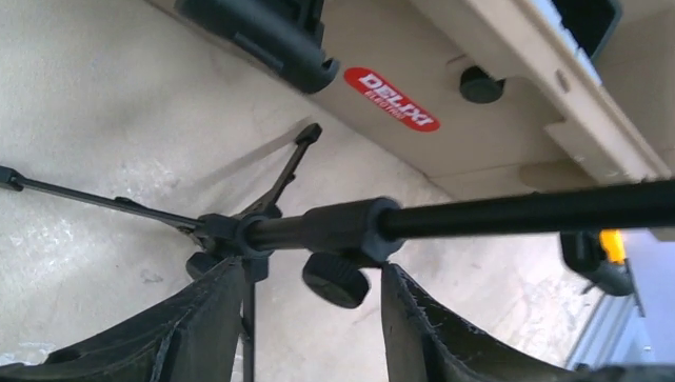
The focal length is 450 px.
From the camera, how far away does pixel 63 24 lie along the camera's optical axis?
9.26 inches

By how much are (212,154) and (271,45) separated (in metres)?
0.155

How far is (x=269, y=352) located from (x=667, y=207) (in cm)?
25.0

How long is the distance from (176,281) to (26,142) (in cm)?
10.3

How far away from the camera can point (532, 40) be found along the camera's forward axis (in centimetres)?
19.0

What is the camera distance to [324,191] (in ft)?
1.088

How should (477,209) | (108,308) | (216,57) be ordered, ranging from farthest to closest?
(216,57)
(108,308)
(477,209)

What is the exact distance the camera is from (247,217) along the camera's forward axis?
0.208 meters

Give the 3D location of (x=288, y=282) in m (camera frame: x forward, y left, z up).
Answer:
(0.304, 0.033, -0.062)

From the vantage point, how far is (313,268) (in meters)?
0.140

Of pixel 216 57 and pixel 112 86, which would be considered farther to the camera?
pixel 216 57

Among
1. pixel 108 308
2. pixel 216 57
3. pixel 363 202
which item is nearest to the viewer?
pixel 363 202

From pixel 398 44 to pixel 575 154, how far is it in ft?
0.367

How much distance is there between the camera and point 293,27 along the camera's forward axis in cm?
13.7

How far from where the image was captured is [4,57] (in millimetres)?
217

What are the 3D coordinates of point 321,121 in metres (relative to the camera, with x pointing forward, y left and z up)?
(0.336, 0.012, 0.051)

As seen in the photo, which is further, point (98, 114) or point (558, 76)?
point (98, 114)

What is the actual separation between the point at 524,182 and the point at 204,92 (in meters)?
0.223

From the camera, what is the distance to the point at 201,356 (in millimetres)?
96

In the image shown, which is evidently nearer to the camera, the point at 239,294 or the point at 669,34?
the point at 239,294

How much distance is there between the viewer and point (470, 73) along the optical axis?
23.8 centimetres

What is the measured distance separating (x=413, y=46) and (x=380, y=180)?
0.150m

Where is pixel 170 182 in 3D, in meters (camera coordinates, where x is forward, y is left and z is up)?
(0.261, 0.097, 0.005)
